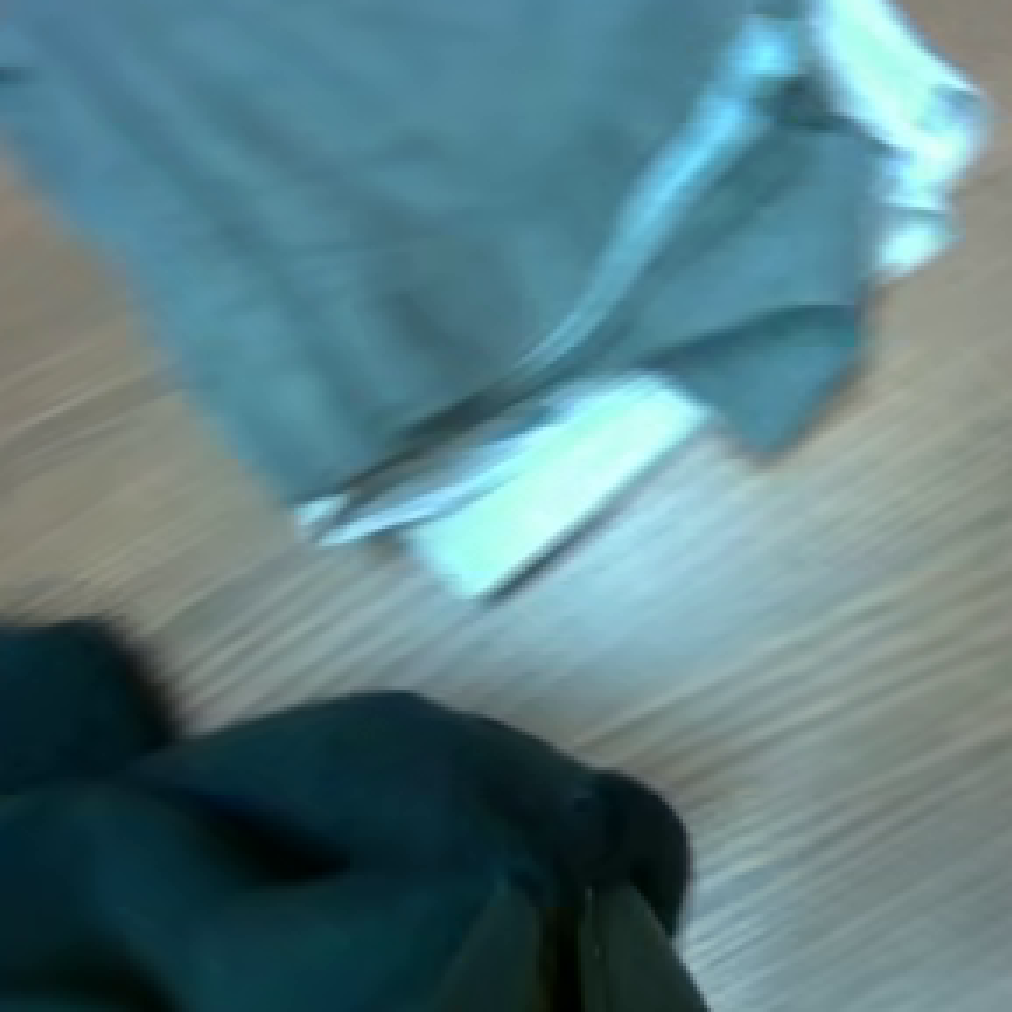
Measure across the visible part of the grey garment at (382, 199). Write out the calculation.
True span ≈ 28.2 cm
Edge pixels: (54, 199), (873, 199)
Span in the image = 873 − 54 = 819 px
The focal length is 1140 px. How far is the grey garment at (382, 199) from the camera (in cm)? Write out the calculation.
Depth = focal length × true span / span in the image = 1140 × 28.2 / 819 = 39.3 cm
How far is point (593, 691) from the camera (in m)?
0.429
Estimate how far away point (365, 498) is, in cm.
39.7
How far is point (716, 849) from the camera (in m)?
0.416
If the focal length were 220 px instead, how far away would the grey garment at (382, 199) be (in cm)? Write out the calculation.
Depth = focal length × true span / span in the image = 220 × 28.2 / 819 = 7.6 cm
